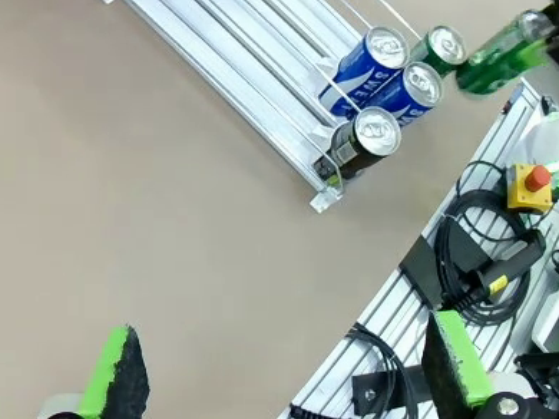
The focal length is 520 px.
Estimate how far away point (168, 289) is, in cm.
53.0
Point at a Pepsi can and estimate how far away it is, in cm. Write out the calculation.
Location: (380, 55)
Opposite edges: (347, 55), (379, 86)
Size in the image = √((379 − 347)² + (86 − 55)²) = 45 px
Actual size ≈ 4.8 cm
Distance from the camera = focal length × actual size ÷ size in the image = 520 × 4.8 ÷ 45 = 55.5 cm
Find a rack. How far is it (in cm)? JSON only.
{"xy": [260, 30], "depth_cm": 63.8}
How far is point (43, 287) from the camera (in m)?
0.50
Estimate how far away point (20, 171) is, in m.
0.52
